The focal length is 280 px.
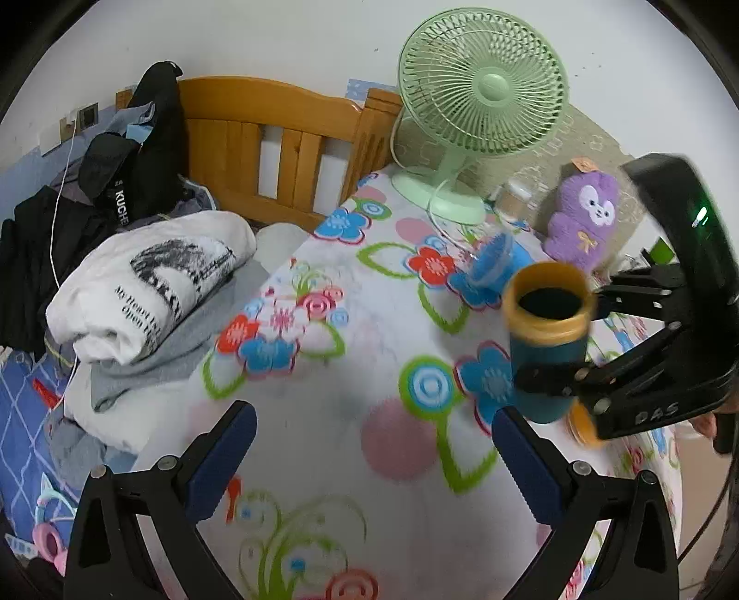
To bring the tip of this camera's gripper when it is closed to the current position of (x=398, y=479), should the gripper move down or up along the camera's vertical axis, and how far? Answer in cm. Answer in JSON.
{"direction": "down", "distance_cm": 6.7}

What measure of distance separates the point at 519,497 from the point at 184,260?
1.541 feet

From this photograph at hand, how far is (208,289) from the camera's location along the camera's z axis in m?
0.364

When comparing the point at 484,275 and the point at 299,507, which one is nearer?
the point at 299,507

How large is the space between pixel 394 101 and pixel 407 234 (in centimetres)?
28.0

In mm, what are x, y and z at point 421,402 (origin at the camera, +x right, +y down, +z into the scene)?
(36, 60, 204)

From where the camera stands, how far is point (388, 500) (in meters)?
0.152

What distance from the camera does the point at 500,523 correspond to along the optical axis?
15.3cm

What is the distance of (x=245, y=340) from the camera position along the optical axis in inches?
7.66

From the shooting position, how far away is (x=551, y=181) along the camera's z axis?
43.4 centimetres

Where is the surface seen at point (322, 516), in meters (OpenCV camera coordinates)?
(-0.029, 0.114, 0.137)

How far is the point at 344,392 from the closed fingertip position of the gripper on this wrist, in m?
0.067

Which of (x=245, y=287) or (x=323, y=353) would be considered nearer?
(x=323, y=353)

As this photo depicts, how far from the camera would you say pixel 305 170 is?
1.795ft

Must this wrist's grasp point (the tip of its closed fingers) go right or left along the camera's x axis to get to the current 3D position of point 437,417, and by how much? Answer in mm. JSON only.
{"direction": "right", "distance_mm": 48}

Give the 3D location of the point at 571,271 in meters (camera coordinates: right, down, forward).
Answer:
(0.132, -0.034, 0.154)

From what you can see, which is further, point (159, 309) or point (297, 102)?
point (297, 102)

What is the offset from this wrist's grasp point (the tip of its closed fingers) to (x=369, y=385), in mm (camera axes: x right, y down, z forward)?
(-2, 11, 71)

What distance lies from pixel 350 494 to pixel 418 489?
45 mm

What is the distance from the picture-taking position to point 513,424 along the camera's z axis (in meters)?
0.091

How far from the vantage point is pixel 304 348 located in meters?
0.206

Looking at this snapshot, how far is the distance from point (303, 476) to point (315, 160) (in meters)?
0.580

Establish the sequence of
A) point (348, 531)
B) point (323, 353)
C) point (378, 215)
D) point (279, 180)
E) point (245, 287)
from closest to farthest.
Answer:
point (348, 531)
point (323, 353)
point (378, 215)
point (245, 287)
point (279, 180)

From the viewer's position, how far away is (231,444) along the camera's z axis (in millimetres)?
85

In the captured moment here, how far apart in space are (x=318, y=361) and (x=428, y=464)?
107 mm

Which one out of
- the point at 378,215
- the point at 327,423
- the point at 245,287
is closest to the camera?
the point at 327,423

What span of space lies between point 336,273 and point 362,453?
0.163 meters
